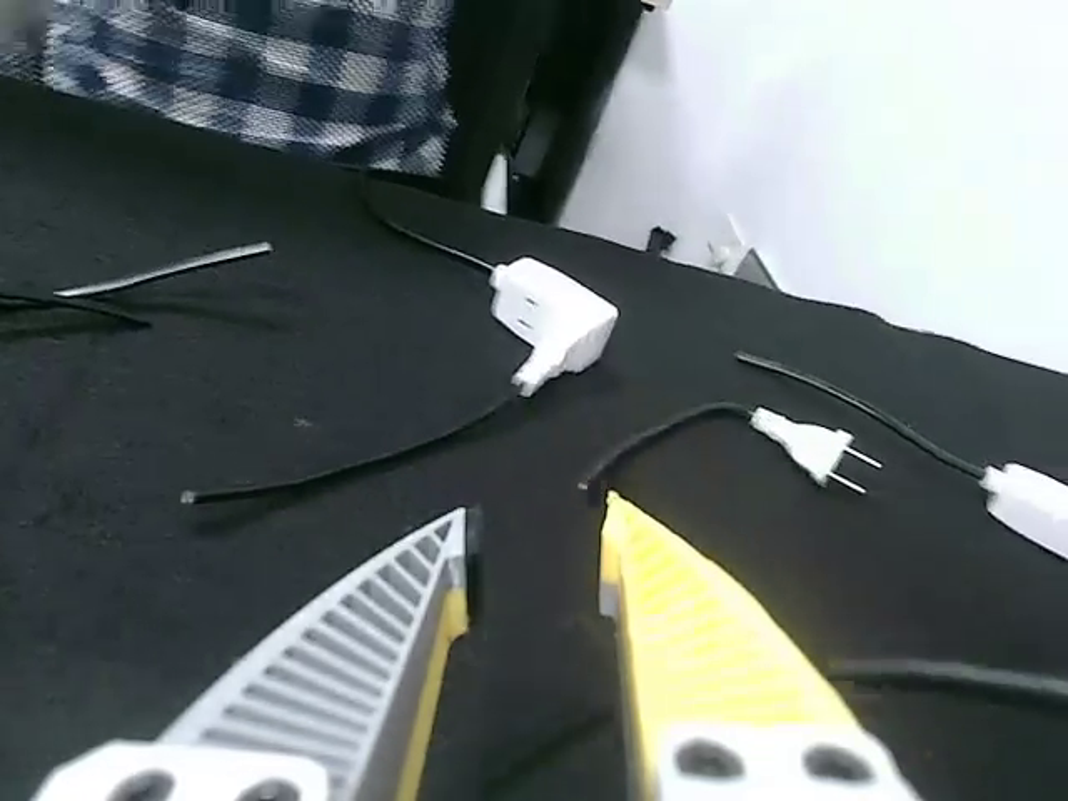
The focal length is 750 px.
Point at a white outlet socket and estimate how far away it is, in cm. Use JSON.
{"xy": [553, 316], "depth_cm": 31.1}
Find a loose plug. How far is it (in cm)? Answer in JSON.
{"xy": [810, 448], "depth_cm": 31.8}
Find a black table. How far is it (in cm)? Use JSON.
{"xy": [252, 366], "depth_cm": 26.2}
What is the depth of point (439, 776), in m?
0.180
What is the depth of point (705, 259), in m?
1.634
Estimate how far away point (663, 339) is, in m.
0.365
